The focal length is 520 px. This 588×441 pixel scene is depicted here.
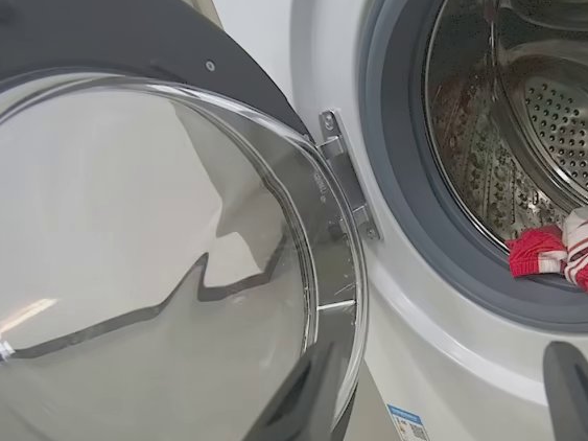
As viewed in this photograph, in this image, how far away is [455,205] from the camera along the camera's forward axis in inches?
19.26

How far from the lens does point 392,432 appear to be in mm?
750

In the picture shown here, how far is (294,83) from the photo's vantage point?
0.487 meters

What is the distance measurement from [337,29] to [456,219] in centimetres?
19.9

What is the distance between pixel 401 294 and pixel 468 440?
18.8cm

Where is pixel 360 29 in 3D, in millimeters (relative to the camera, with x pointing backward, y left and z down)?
(-422, -54, -152)

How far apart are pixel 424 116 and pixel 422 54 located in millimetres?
59

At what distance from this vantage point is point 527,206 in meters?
0.584

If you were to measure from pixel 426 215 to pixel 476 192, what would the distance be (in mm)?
92

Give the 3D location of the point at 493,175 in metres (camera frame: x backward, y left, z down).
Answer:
(-0.570, -0.230, -0.055)

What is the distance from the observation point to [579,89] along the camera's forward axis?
0.564 m

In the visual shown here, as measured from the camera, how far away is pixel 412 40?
1.377 ft

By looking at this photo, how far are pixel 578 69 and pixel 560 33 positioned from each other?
4.6 cm

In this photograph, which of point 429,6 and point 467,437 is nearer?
point 429,6

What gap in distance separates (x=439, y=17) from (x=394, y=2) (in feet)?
0.184

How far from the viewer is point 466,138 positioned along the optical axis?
56.1cm

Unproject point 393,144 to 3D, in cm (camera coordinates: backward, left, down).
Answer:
(-46.0, -8.9, -6.8)

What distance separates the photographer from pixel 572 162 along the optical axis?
0.598 metres

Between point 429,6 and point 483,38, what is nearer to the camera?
point 429,6

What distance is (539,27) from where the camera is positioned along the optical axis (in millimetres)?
555
